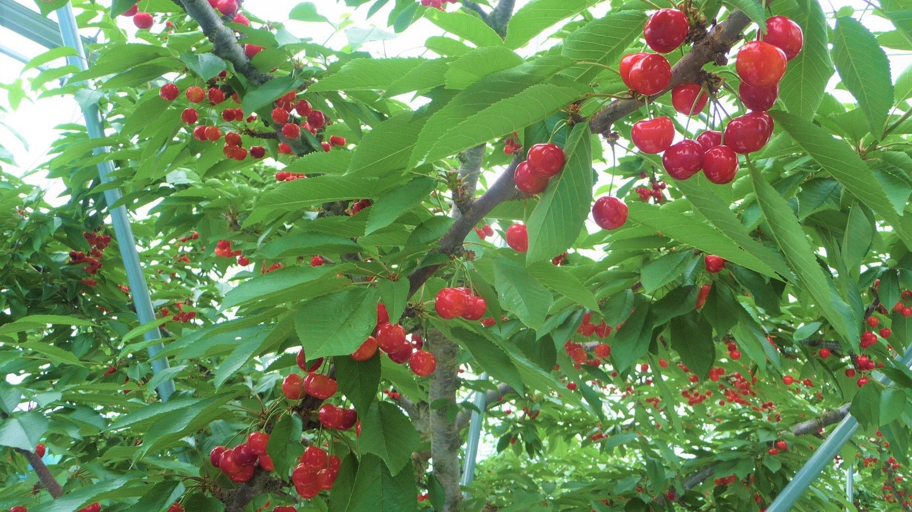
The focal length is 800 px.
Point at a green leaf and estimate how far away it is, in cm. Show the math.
Position in the image: (802, 258)
Opposite edges: (750, 165), (854, 342)
Apparent size = √((854 - 750)² + (342 - 165)²) = 205 px
True size ≈ 12.1 cm
Depth = focal length × true size / apparent size = 800 × 12.1 / 205 = 47.2 cm
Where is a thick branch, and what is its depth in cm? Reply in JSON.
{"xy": [50, 484], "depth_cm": 96.9}
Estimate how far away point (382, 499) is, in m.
0.63
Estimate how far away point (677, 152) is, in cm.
48.6
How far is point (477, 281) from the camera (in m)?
0.67
